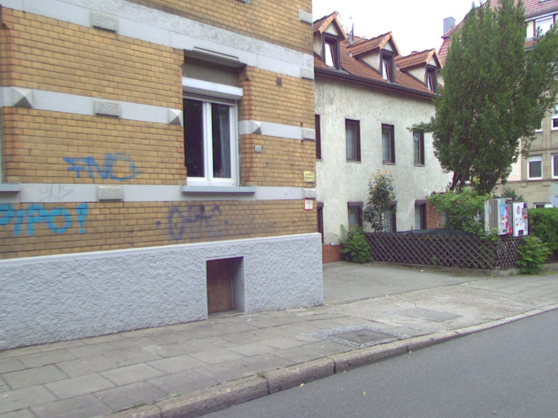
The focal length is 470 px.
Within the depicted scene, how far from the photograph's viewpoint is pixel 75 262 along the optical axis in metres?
5.73

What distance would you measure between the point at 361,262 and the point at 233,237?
9965 millimetres

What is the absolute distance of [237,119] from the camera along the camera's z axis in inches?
316

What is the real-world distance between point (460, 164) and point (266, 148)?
10.2 metres

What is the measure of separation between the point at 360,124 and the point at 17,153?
14649 millimetres

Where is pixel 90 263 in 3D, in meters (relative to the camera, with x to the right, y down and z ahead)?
(-2.39, 0.66, 5.87)

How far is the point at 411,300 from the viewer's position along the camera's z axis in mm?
9491

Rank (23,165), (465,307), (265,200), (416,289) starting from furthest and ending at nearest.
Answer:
(416,289) → (465,307) → (265,200) → (23,165)

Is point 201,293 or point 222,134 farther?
point 222,134

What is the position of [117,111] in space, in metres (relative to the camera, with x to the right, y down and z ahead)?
(-2.15, -1.24, 6.22)

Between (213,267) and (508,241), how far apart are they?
33.7 ft

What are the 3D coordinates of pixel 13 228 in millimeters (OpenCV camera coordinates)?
(-3057, 218, 5305)

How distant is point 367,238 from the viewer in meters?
17.1

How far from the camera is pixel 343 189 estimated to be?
58.1ft

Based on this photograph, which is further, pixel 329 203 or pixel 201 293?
pixel 329 203

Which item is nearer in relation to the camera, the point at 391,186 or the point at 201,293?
the point at 201,293

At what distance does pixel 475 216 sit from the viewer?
14558 millimetres

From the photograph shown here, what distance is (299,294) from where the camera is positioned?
28.1ft

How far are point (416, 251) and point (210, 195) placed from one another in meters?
10.2

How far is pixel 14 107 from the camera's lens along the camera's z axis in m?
5.35

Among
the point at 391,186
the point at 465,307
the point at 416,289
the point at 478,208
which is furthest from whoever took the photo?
the point at 391,186

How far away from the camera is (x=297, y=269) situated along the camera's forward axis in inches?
335

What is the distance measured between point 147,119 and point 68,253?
2.06m
